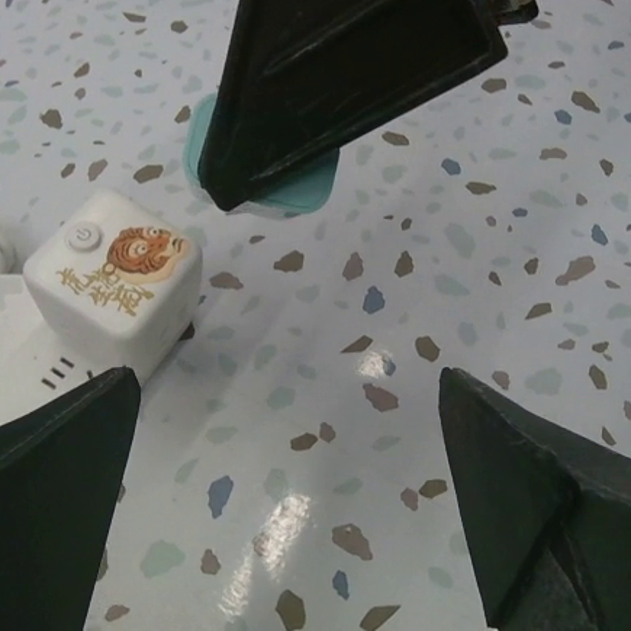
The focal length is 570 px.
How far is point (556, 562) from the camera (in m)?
0.080
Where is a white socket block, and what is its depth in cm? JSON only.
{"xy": [113, 282], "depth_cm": 22.9}
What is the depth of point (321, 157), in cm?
14.7
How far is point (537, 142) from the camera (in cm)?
39.8
